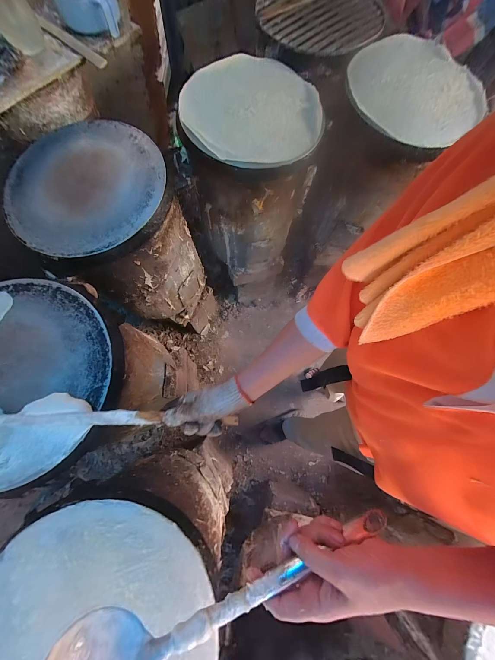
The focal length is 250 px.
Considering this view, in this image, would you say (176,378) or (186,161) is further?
(176,378)

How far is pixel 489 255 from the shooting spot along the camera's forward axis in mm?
149

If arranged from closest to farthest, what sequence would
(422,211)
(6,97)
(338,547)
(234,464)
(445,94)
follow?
(422,211), (338,547), (6,97), (445,94), (234,464)

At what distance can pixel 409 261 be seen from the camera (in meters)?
0.199

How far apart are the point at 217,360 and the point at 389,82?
1.166 meters

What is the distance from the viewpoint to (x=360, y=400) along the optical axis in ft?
1.108

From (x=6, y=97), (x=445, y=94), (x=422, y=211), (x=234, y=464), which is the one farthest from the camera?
(x=234, y=464)

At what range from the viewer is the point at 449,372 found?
0.192m

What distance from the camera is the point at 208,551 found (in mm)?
414

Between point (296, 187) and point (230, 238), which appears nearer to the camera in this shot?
point (296, 187)

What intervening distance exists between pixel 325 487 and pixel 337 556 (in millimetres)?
1102

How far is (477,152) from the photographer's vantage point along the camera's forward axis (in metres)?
0.168

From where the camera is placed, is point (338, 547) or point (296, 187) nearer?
point (338, 547)

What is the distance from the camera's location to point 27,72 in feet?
1.852

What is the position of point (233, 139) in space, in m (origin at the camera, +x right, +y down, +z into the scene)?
(-0.034, -0.459, 0.599)

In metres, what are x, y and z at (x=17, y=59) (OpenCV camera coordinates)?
(-0.523, -0.616, 0.566)

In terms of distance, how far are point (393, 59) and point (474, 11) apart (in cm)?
85.0

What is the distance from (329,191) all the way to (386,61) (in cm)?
33.3

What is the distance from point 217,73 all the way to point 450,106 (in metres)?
0.595

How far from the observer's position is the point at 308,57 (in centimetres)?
70.0

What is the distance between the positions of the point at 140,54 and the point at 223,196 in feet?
2.713

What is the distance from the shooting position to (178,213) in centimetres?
69.1

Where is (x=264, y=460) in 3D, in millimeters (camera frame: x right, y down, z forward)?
(80, 631, 1202)
